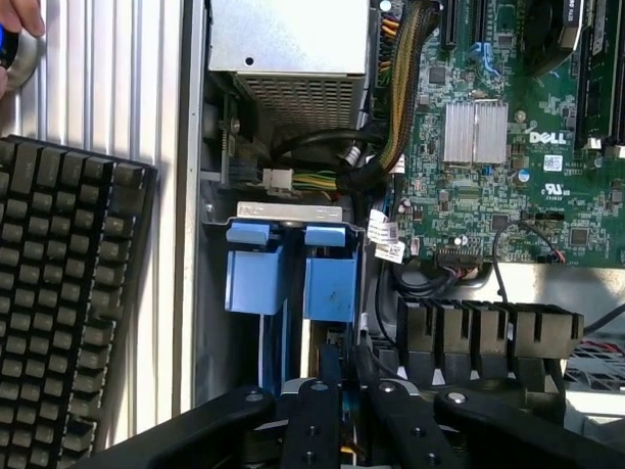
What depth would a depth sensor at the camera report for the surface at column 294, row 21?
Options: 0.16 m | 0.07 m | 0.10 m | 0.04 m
0.16 m
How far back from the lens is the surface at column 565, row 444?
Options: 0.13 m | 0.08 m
0.08 m
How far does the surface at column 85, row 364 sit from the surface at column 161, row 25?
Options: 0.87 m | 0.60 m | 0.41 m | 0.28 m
0.28 m
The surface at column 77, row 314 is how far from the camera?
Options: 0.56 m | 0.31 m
0.31 m
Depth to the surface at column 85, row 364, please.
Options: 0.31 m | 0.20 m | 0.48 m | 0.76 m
0.31 m
